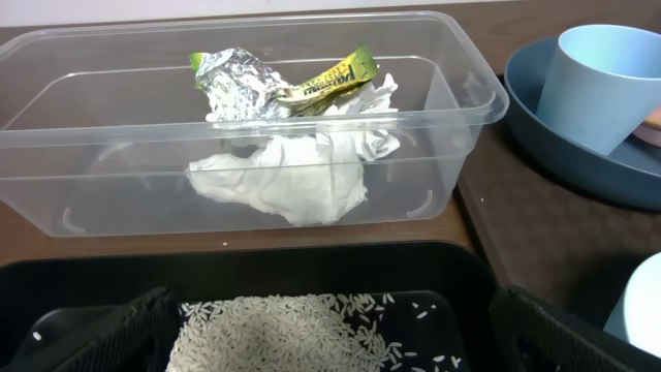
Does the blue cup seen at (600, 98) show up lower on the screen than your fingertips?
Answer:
No.
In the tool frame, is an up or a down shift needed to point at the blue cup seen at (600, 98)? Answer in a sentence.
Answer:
To aim directly at the blue cup seen at (600, 98), the end effector must shift, in its own frame, up.
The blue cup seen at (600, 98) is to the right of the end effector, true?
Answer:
yes
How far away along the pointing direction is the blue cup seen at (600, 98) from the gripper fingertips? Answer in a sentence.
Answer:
The gripper's remaining advance to be level with the blue cup seen at (600, 98) is 5.7 in.
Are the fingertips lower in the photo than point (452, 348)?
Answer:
No.
